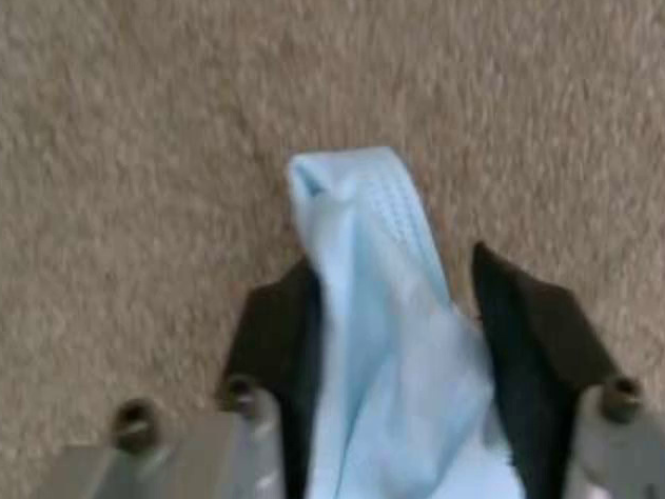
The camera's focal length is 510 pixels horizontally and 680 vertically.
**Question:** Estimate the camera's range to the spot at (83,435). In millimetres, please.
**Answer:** About 134 mm

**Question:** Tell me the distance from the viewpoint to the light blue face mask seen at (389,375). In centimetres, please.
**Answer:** About 11.9 cm

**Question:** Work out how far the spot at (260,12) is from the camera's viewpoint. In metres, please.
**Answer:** About 0.126 m

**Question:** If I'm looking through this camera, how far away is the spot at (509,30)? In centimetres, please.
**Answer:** About 13.9 cm

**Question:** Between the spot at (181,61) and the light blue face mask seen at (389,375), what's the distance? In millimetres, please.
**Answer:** About 75 mm

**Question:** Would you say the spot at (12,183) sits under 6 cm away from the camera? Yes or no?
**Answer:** No

